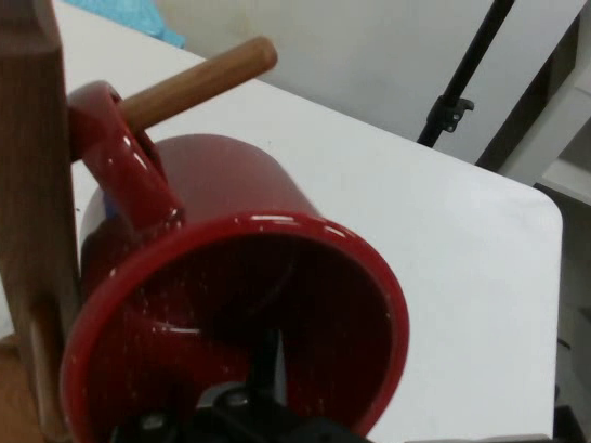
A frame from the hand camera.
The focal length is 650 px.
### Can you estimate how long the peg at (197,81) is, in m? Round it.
Around 0.04 m long.

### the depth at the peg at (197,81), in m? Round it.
It's 0.18 m away.

